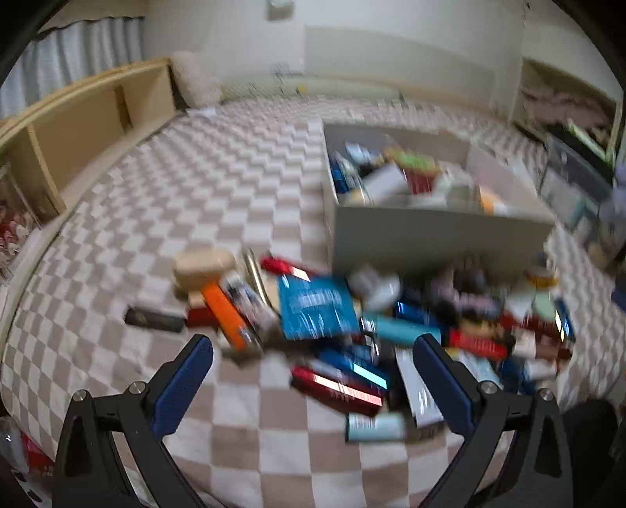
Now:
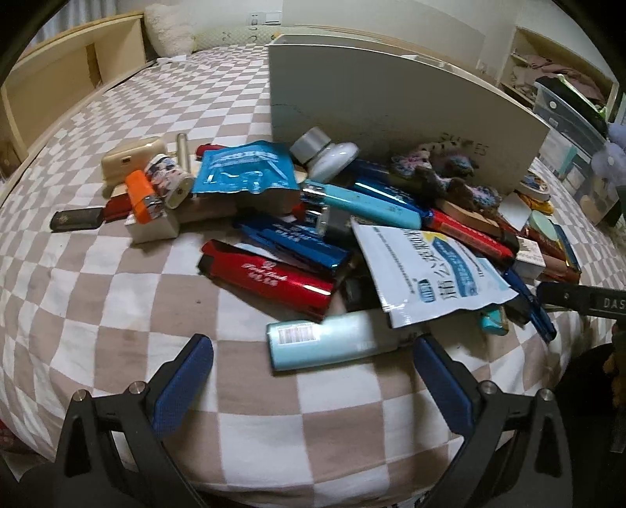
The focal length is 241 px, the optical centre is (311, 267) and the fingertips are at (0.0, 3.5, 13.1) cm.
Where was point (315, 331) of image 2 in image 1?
[372, 423]
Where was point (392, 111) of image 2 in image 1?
[428, 246]
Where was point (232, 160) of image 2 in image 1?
[308, 302]
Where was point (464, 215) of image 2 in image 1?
[474, 328]
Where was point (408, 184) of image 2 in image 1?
[435, 307]
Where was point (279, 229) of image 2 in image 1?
[345, 355]
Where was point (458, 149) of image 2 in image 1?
[476, 266]
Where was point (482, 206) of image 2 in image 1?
[489, 320]
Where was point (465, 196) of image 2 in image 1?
[476, 314]
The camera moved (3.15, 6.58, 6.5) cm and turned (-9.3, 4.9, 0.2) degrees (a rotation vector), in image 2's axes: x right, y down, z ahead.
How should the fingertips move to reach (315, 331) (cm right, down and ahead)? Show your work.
Match in image 1: (372, 423)
Lens distortion: too large to triangulate
Depth by eye ≈ 11.0 cm
Right of the camera = (x - centre x) × depth / focal length = (315 - 311) × 11.0 / 241 = 0.2 cm
Down from the camera = (y - centre y) × depth / focal length = (331 - 267) × 11.0 / 241 = 2.9 cm
Offset = (right, down, depth) - fingertips = (0.2, 2.9, 11.0) - (0.0, 3.5, 13.1) = (0.2, -0.6, -2.1) cm
Between the fingers? maybe
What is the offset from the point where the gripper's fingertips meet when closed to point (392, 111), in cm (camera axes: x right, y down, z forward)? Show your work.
Match in image 1: (428, 246)
Lens distortion: too large to triangulate
Depth by eye ≈ 15.1 cm
Right of the camera ≈ 6.4 cm
Down from the camera ≈ -12.2 cm
Offset = (right, down, depth) - fingertips = (6.4, -12.2, 15.1) - (0.0, 3.5, 13.1) = (6.4, -15.7, 2.0) cm
Between the fingers? no
